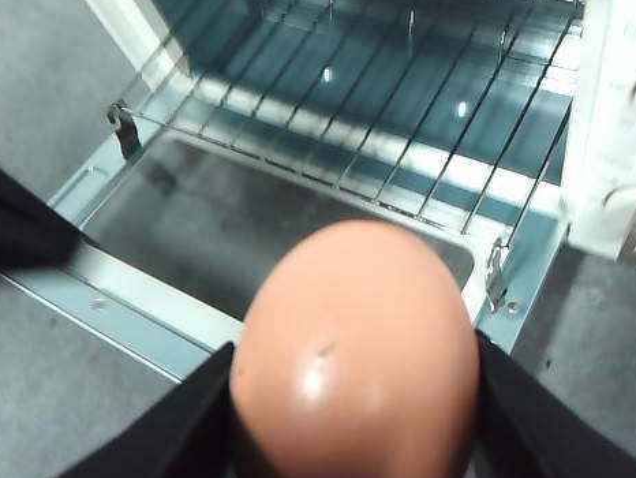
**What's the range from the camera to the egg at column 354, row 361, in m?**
About 0.088 m

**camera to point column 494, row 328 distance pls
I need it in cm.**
About 31.5 cm

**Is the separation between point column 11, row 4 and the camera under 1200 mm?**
Yes

